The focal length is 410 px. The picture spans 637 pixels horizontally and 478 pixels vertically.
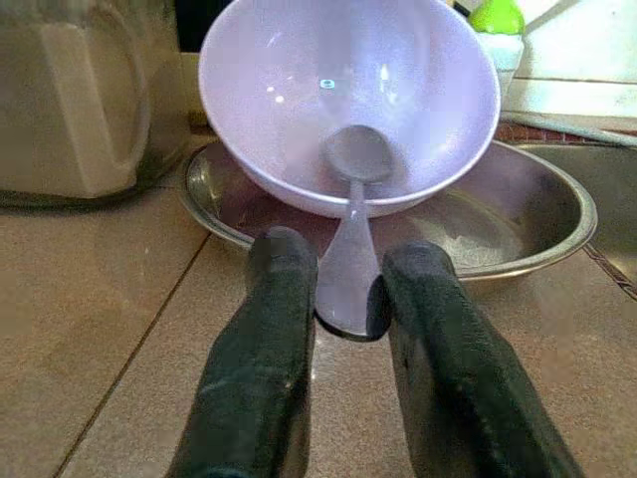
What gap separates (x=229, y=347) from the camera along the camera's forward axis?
0.202ft

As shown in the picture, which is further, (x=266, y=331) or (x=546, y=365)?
(x=546, y=365)

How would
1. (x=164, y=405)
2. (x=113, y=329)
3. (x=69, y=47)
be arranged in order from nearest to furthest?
(x=164, y=405) → (x=113, y=329) → (x=69, y=47)

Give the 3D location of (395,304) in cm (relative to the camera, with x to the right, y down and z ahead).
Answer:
(1.5, 1.2, 8.0)

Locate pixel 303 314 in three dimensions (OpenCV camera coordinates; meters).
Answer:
(-0.003, 0.012, 0.068)

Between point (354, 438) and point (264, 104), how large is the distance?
0.17m

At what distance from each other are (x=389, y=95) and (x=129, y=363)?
0.632 ft

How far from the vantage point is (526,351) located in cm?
14.4

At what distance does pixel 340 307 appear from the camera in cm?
9.4

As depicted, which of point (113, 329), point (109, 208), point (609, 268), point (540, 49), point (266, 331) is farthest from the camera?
point (540, 49)

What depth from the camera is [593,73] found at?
1.395 feet

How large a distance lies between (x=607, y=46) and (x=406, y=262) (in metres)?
0.48

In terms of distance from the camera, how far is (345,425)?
0.12 metres

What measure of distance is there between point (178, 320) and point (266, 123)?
114 millimetres

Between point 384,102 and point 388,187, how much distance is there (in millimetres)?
63

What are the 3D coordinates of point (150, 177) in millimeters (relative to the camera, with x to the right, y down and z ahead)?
(-95, -36, 223)

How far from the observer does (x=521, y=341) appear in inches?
5.84

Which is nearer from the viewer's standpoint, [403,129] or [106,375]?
[106,375]

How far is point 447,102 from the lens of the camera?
21.5 centimetres

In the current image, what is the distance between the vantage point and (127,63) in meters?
0.19

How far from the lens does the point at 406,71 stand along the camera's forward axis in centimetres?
22.8

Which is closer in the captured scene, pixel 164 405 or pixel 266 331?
pixel 266 331
